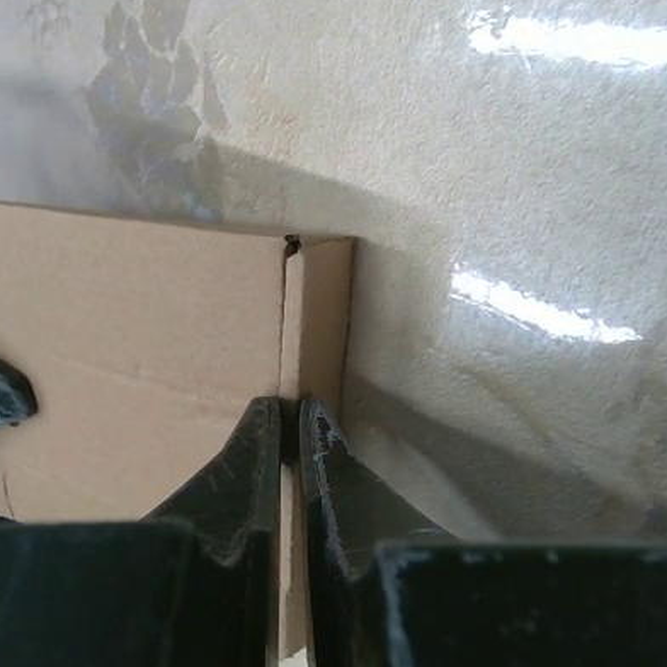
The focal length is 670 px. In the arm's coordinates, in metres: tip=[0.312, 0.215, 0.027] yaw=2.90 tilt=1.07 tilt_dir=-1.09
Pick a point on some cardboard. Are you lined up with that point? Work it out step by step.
Cardboard: at (143, 327)
Going straight down, the gripper lands at: (358, 393)
Gap right in the picture ≈ -0.035 m
Gap up in the picture ≈ 0.016 m
Picture right, in the arm's axes = (cos(yaw), sin(yaw)) = (cos(2.90), sin(2.90)) = (-0.971, 0.239)
Picture up, in the arm's axes = (-sin(yaw), cos(yaw)) = (-0.239, -0.971)
Move = gap right * picture right + gap up * picture up = -0.035 * (-0.971, 0.239) + 0.016 * (-0.239, -0.971) = (0.030, -0.024) m
New position = tip + move = (0.312, 0.215) + (0.030, -0.024) = (0.342, 0.191) m
Length of the move = sqrt(0.030^2 + (-0.024)^2) = 0.038 m
Lined up (within 0.02 m)? 0.038 >= 0.02, so no
